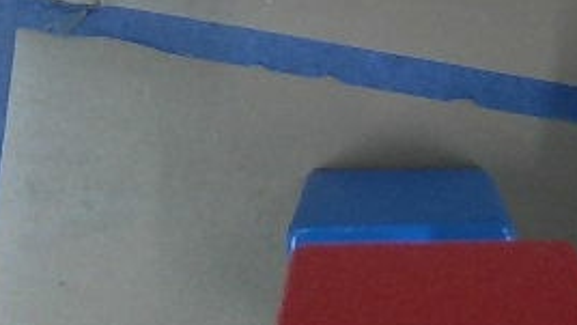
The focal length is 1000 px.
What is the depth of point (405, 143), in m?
0.261
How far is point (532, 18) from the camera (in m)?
0.255
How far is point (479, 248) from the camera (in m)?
0.174
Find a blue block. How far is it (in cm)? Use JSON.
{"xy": [345, 207], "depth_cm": 23.2}
